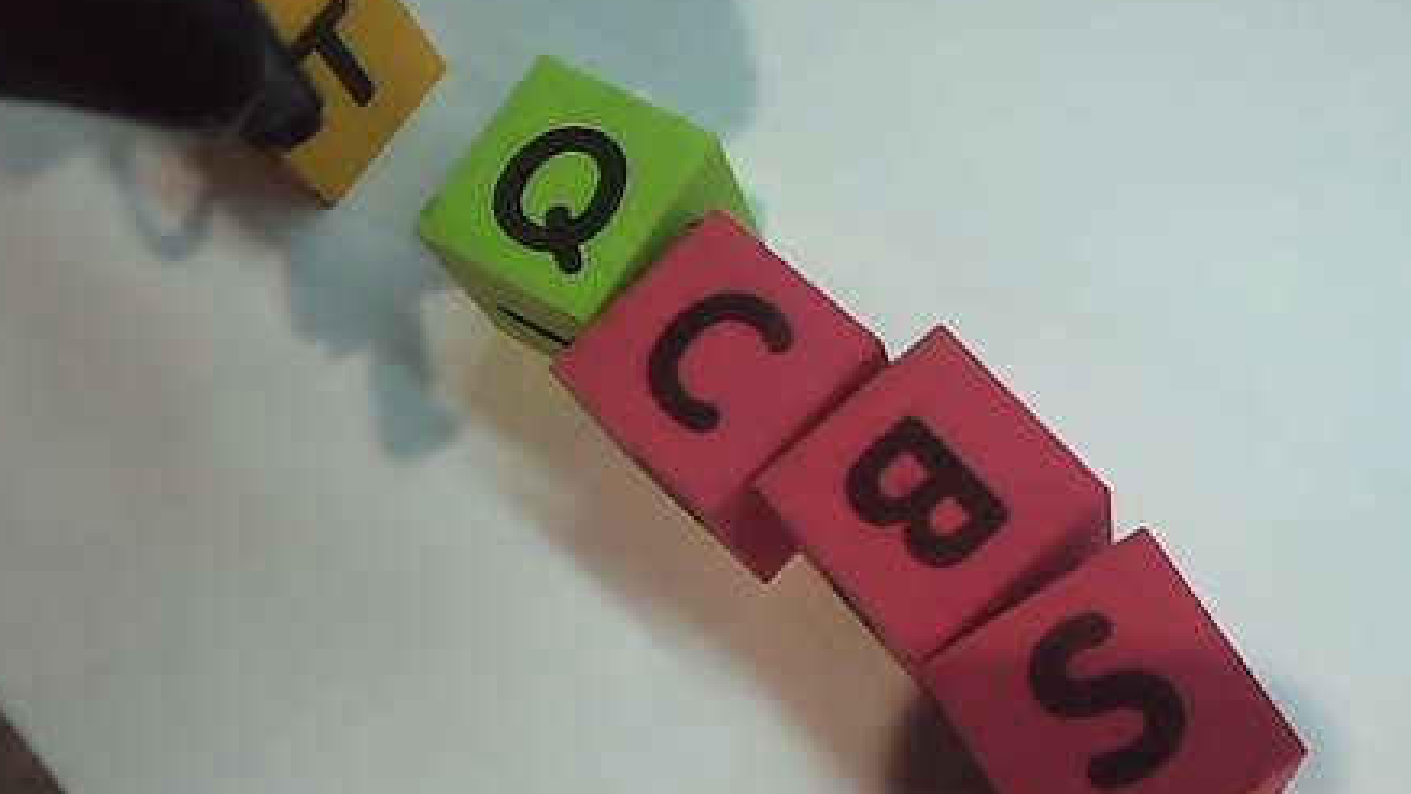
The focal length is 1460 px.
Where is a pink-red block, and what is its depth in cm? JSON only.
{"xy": [715, 356], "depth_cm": 30.3}
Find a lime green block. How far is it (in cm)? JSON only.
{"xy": [579, 179], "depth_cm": 32.4}
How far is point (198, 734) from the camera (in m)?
0.345
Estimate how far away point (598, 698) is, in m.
0.334
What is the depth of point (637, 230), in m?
0.317
